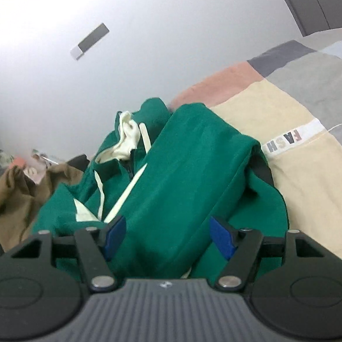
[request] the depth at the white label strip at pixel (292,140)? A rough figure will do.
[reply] 10 inches
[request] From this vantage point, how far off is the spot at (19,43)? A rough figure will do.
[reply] 50 inches
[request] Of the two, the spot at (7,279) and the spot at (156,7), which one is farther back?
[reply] the spot at (156,7)
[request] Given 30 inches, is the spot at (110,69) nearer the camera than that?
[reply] no
